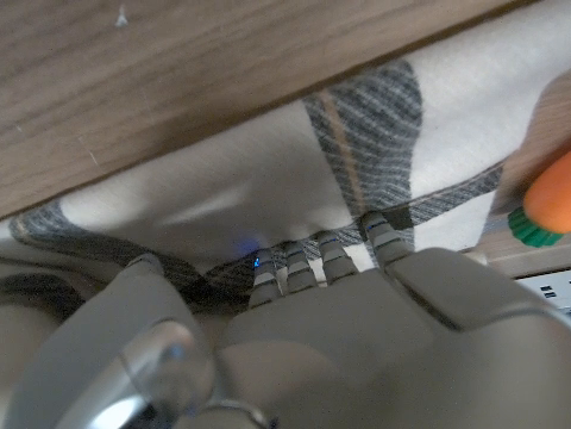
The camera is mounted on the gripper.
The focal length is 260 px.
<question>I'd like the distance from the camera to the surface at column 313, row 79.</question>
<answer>0.094 m</answer>
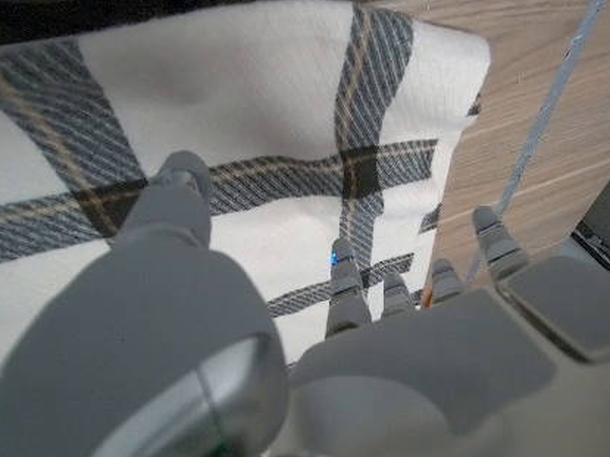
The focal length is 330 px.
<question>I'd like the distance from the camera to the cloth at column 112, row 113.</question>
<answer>0.179 m</answer>
